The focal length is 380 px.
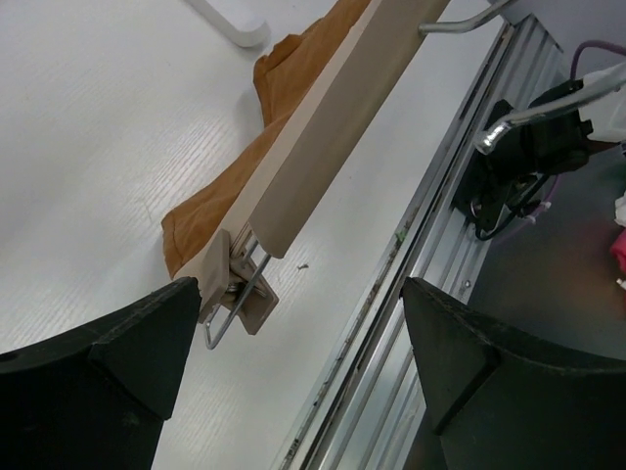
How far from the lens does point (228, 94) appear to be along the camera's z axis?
37.4 centimetres

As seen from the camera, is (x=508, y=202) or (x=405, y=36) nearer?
(x=405, y=36)

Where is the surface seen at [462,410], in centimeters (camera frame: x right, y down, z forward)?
(3.5, 4.1, 9.1)

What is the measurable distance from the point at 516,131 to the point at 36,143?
1.612 ft

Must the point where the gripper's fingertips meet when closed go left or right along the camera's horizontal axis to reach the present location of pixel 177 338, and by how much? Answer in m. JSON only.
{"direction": "left", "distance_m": 0.040}

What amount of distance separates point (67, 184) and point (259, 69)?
20.0 centimetres

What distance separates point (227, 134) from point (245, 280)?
0.244 m

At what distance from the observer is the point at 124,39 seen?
33.9 centimetres

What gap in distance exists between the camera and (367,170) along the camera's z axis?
0.434m

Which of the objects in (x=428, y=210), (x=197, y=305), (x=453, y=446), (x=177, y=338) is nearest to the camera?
(x=453, y=446)

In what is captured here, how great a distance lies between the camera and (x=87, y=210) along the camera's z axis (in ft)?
1.001

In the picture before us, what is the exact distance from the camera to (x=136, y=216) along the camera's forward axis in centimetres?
32.0

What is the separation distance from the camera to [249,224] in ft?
0.490

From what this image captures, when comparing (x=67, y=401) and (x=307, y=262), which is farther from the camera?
(x=307, y=262)

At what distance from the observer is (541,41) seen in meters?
0.632

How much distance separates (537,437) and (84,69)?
15.36 inches

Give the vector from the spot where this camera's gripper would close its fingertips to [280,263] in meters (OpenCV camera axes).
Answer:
(-0.028, 0.006, 0.220)

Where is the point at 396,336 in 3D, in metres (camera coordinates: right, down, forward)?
(0.088, 0.105, 0.418)

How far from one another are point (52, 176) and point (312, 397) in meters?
0.293

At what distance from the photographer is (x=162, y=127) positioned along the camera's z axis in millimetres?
341

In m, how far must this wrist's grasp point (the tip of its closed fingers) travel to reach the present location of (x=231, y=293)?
0.033

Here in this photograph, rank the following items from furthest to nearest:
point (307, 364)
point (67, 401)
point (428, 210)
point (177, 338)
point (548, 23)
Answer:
point (548, 23)
point (428, 210)
point (307, 364)
point (177, 338)
point (67, 401)

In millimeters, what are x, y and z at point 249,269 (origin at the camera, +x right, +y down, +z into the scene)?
(-28, 12, 160)

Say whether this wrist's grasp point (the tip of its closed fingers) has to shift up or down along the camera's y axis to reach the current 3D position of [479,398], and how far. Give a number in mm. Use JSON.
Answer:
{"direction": "down", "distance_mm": 17}

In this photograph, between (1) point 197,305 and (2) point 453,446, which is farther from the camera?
(1) point 197,305

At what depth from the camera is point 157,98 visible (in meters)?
0.344

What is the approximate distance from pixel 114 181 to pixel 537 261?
536 millimetres
